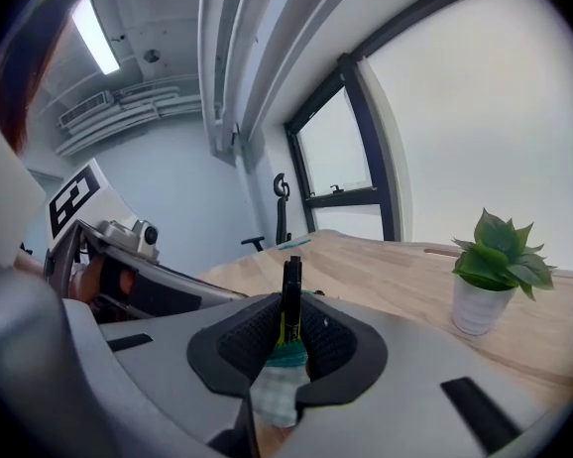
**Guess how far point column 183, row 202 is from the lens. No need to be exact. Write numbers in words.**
Seventy-five inches

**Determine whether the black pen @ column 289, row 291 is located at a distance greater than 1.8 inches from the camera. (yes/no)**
Yes

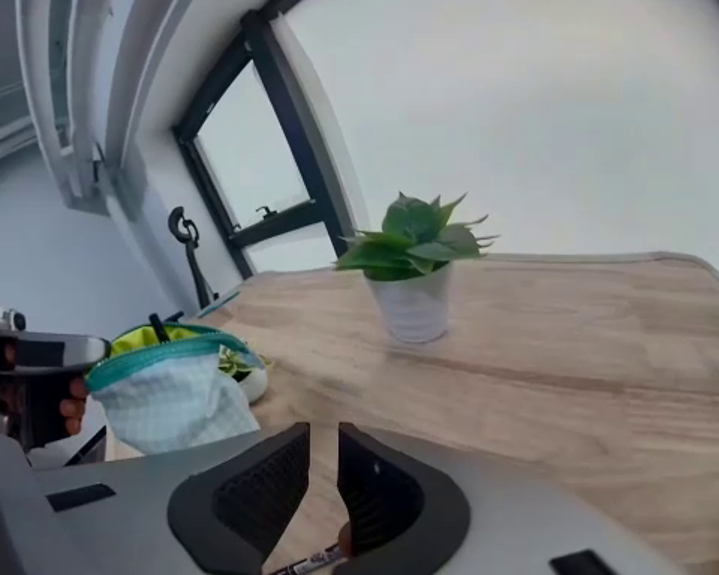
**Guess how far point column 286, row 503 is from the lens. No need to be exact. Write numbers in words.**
Three inches

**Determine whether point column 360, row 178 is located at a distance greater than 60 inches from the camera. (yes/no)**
No

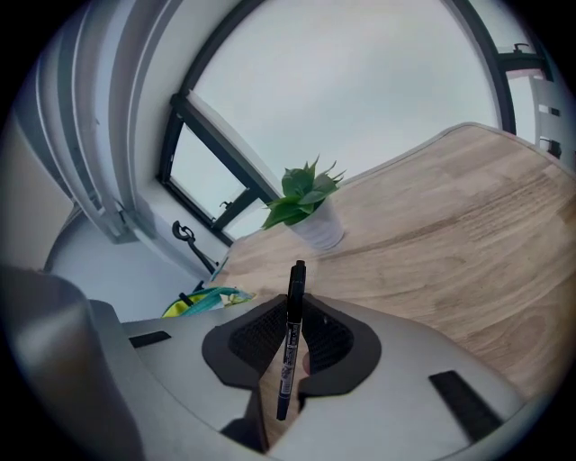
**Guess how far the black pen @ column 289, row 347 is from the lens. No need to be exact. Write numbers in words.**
Four inches

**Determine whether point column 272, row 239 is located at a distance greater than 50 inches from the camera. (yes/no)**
No

